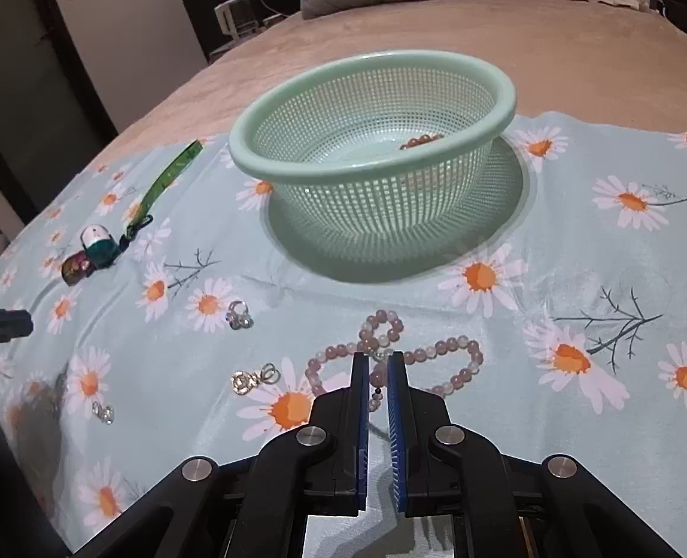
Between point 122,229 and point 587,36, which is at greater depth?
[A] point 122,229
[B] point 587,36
B
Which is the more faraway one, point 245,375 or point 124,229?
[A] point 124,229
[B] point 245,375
A
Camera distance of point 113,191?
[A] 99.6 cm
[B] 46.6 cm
B
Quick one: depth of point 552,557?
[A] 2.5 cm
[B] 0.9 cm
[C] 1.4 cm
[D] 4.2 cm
D
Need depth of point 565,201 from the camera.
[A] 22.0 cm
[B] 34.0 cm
A
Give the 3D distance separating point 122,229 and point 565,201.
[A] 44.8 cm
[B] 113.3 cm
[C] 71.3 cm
A
